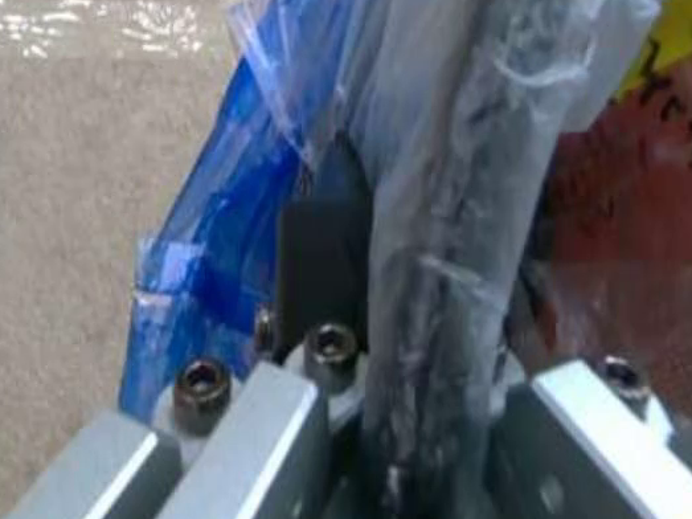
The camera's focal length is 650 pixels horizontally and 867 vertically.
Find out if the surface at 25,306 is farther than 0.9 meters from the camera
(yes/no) No.
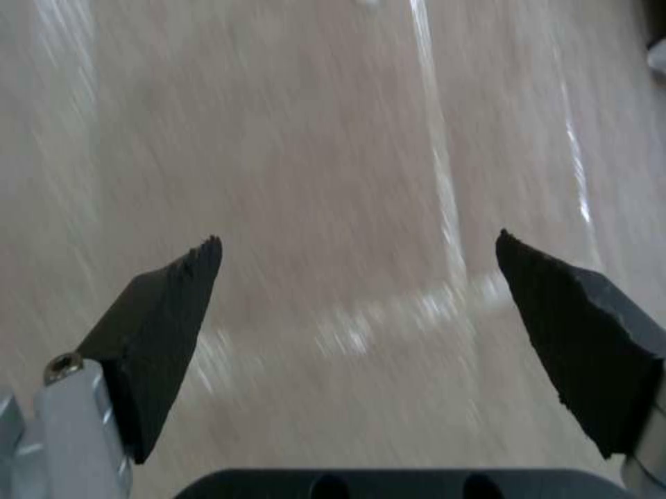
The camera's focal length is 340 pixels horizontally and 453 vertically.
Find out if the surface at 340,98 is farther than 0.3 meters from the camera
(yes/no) Yes.
